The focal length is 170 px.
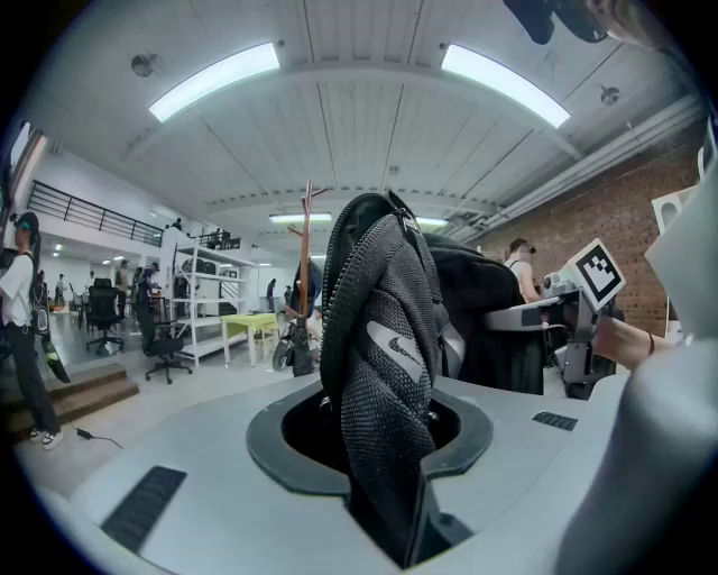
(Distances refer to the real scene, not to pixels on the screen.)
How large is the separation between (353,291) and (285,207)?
11.207ft

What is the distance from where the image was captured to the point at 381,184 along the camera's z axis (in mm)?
2503

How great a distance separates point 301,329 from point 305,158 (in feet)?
7.427

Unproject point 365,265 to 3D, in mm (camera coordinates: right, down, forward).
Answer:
(1, -10, 76)

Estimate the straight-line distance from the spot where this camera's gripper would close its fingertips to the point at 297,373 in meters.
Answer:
0.699

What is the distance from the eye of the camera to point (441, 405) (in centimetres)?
6.5

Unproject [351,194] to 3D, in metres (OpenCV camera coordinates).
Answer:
(-0.188, -1.562, 2.652)

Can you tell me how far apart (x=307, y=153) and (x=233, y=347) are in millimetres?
3772

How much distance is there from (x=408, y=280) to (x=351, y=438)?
81 mm

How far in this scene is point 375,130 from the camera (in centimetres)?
146.9

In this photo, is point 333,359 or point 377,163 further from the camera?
point 377,163

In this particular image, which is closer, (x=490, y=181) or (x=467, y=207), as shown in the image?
(x=490, y=181)

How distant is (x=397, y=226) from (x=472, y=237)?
4545 millimetres

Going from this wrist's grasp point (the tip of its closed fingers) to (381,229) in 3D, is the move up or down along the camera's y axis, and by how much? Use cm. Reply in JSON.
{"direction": "up", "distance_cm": 8.3}

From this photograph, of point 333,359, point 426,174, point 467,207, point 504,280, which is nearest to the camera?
point 333,359

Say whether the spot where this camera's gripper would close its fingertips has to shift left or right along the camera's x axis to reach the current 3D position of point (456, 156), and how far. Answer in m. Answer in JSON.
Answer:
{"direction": "right", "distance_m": 1.209}

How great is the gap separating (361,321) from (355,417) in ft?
0.141

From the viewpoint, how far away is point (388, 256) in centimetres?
8.3

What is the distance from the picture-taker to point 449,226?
3.526 meters

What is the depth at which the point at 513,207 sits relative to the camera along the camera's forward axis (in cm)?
211.0

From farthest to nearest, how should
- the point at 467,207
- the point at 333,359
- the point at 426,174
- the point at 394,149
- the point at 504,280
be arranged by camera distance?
the point at 467,207, the point at 426,174, the point at 394,149, the point at 504,280, the point at 333,359

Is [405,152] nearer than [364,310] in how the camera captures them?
No

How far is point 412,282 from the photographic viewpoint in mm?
85

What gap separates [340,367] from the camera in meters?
0.072

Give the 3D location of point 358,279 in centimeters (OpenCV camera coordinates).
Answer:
(-0.2, -0.4, 7.4)

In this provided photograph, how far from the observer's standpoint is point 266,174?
2050mm

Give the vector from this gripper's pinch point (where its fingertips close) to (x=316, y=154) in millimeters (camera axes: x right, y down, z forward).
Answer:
(-593, -1749, 1690)
